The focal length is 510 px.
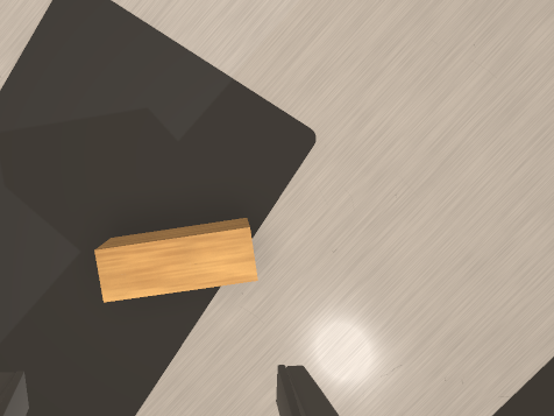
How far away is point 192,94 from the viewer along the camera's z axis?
1.412 feet

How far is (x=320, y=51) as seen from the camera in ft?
1.44

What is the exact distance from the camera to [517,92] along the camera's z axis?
1.506ft

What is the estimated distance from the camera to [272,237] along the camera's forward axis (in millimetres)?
451

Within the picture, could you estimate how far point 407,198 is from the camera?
1.508 feet

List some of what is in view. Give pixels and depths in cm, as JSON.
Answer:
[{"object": "block", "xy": [176, 260], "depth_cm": 38.7}]

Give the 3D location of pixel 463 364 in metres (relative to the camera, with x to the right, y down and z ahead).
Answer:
(0.159, 0.136, 0.481)

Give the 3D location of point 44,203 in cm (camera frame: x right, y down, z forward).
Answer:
(-20.4, -0.4, 42.7)

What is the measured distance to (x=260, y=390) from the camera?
0.47 meters

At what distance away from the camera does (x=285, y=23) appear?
43.3 cm

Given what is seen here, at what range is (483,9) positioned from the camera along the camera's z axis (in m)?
0.45
